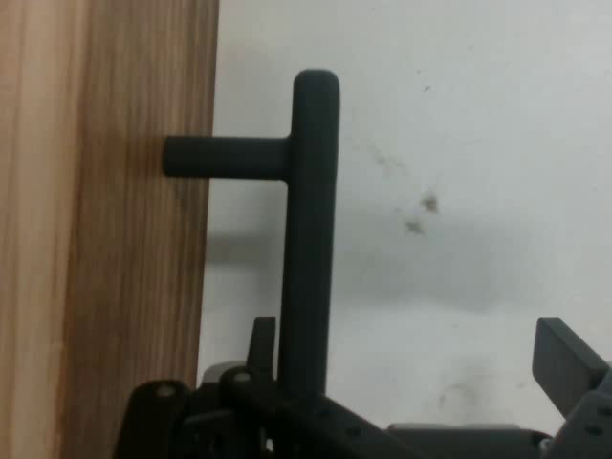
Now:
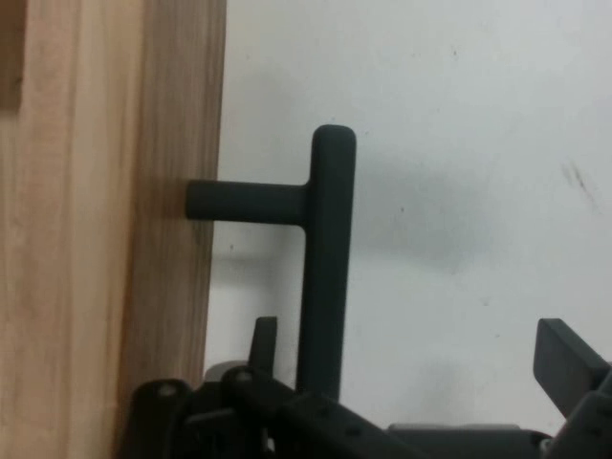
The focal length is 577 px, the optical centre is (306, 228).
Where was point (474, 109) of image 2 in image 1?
out of view
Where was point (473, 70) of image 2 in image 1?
out of view
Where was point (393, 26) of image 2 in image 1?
out of view
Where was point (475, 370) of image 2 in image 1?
out of view
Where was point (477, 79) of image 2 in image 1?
out of view
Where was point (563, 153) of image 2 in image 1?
out of view
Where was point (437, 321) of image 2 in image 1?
out of view
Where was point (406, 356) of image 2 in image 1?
out of view
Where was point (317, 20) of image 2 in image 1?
out of view
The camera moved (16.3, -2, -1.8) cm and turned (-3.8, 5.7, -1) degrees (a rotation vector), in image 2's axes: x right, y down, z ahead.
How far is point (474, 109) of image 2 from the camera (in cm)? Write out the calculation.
Same point in image 1: out of view, so can't triangulate
Depth ≈ 26.7 cm
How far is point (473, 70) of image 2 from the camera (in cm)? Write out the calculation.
Same point in image 1: out of view, so can't triangulate
Depth ≈ 26.7 cm
